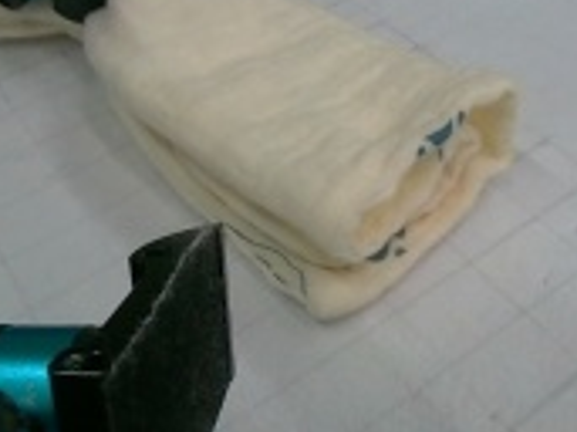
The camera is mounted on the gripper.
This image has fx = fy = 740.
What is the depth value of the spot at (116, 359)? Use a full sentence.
The range from the camera to the spot at (116, 359) is 7.6 centimetres.
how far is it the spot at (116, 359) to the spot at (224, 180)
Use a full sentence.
The straight-line distance between the spot at (116, 359) and the spot at (224, 180) is 11.7 centimetres.
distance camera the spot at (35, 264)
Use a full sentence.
The camera's distance to the spot at (35, 264) comes out to 20.2 centimetres.
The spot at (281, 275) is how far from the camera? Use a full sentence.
Measured from the camera, the spot at (281, 275) is 18.4 centimetres away.
